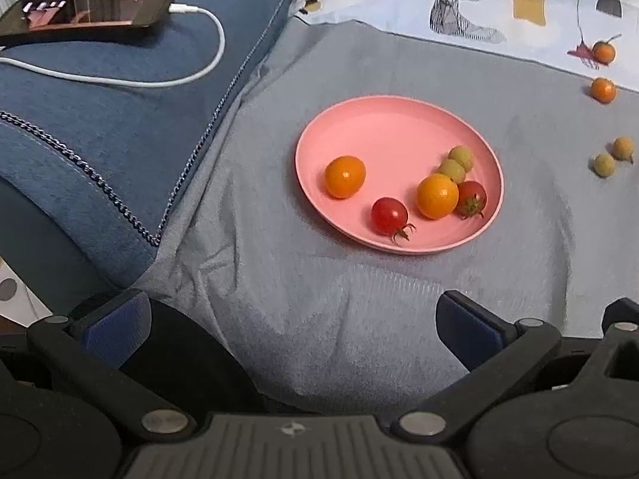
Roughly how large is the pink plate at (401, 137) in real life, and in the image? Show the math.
Actual size ≈ 19.8 cm
Edges: (297, 147), (501, 202)
Size in pixels = √((501 − 297)² + (202 − 147)²) = 211 px
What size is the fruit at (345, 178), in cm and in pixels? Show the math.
Actual size ≈ 3.7 cm
Edges: (345, 156), (345, 198)
Size in pixels = 198 − 156 = 42 px
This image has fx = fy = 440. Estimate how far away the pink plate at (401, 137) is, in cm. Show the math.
Distance from the camera = focal length × actual size ÷ size in pixels = 440 × 19.8 ÷ 211 = 41.3 cm
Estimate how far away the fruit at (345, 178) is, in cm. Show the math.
Distance from the camera = focal length × actual size ÷ size in pixels = 440 × 3.7 ÷ 42 = 38.8 cm
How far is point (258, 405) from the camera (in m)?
0.302
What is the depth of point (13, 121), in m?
0.241
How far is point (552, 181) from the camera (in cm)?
41.1
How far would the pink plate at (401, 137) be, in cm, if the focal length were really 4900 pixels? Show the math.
Distance from the camera = focal length × actual size ÷ size in pixels = 4900 × 19.8 ÷ 211 = 459.8 cm
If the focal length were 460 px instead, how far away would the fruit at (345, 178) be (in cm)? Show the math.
Distance from the camera = focal length × actual size ÷ size in pixels = 460 × 3.7 ÷ 42 = 40.5 cm
